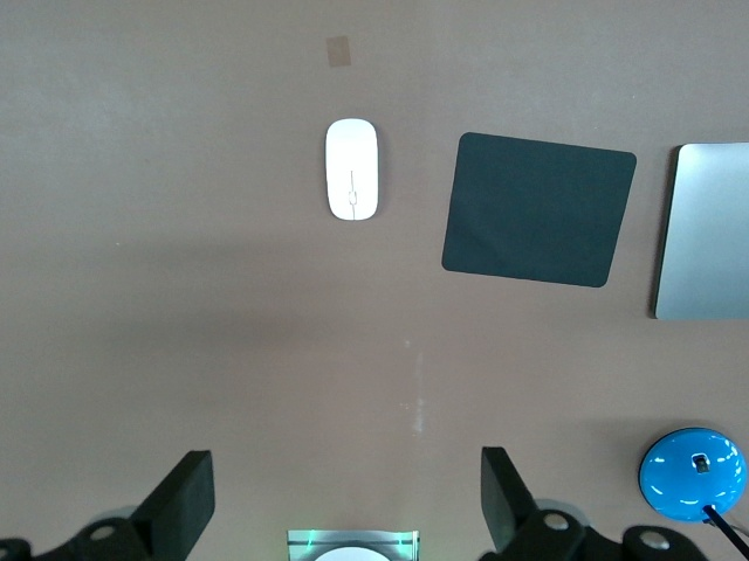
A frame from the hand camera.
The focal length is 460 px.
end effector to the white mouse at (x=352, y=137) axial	36.2 centimetres.
